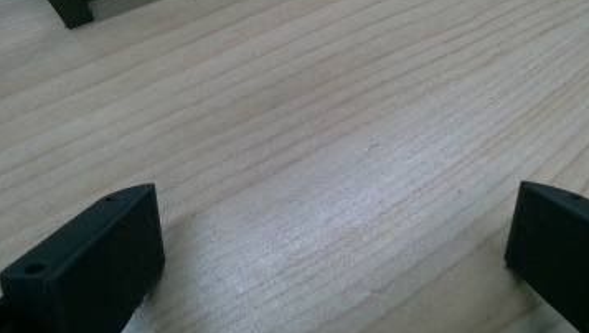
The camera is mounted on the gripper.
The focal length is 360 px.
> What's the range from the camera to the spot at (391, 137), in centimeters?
13.7 cm
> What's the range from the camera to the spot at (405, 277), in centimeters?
11.2 cm
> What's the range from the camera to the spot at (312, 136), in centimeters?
13.8 cm
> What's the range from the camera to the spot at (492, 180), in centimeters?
12.8 cm
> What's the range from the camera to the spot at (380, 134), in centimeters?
13.8 cm
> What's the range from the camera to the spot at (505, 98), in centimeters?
14.6 cm
